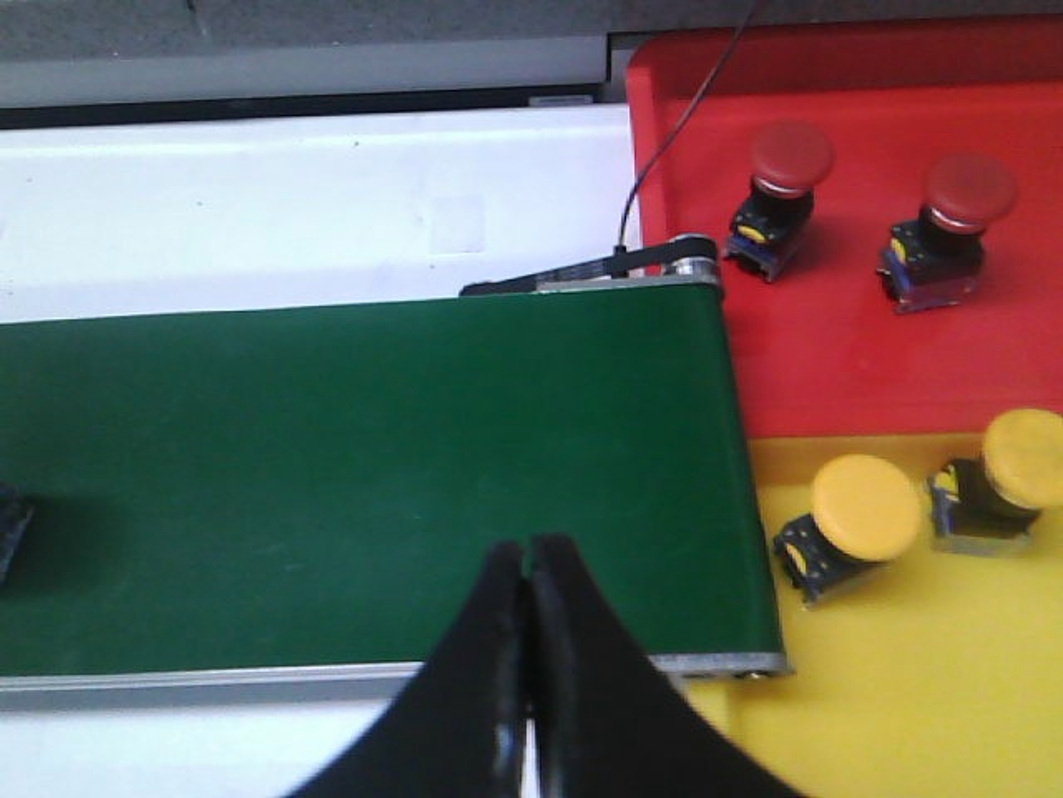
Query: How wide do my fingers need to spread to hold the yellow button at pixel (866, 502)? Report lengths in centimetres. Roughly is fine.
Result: 4
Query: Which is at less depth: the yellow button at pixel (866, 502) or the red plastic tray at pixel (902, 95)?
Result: yellow button
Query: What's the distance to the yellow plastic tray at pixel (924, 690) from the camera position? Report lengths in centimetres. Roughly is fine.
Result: 33
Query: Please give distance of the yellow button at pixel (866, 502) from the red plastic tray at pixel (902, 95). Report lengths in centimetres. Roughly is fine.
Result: 30
